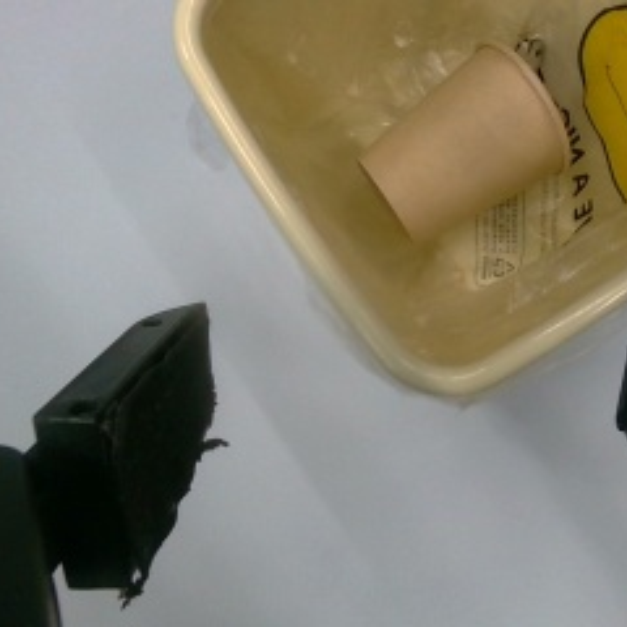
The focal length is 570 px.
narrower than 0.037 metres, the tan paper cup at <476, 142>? nope
